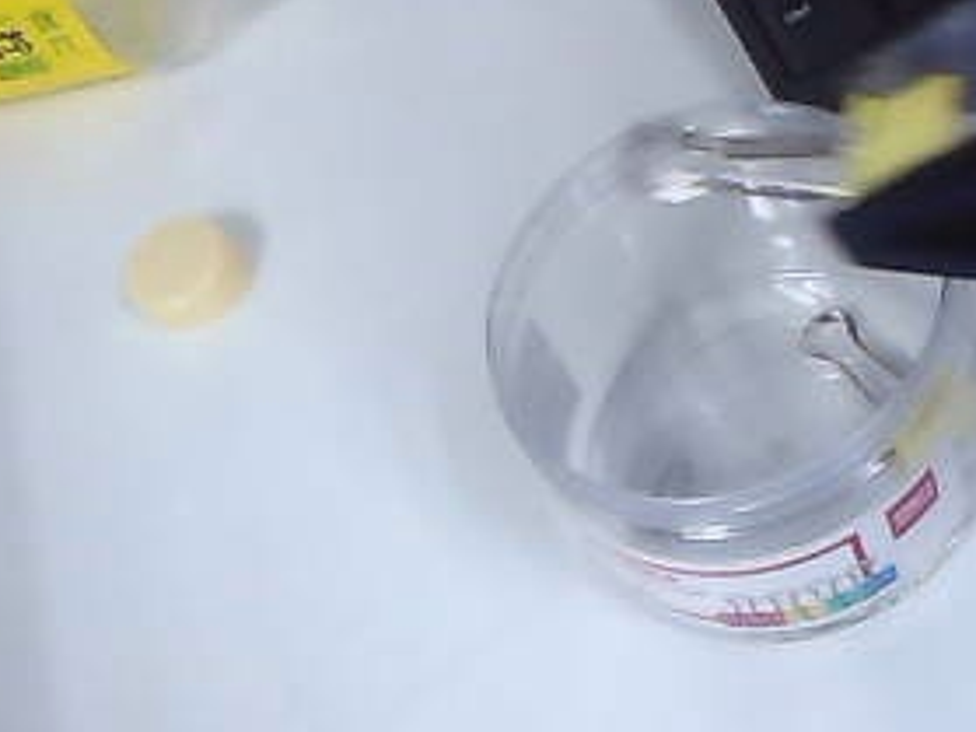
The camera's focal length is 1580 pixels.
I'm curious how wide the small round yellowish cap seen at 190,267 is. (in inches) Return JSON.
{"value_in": 1.4}
